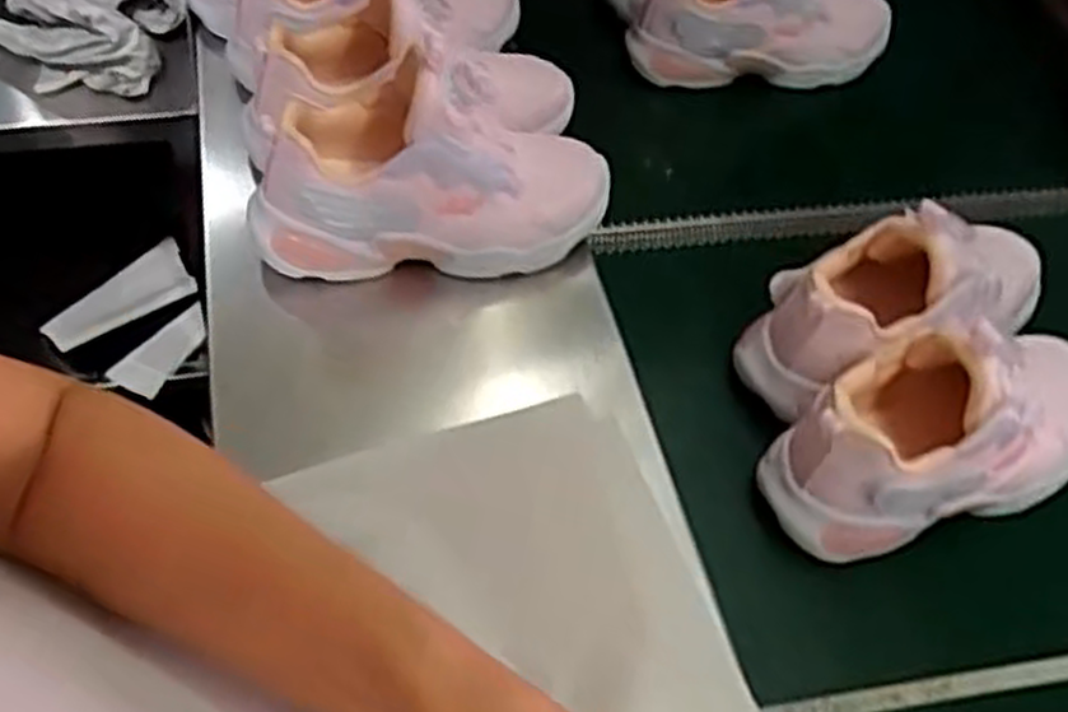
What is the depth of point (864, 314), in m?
0.554
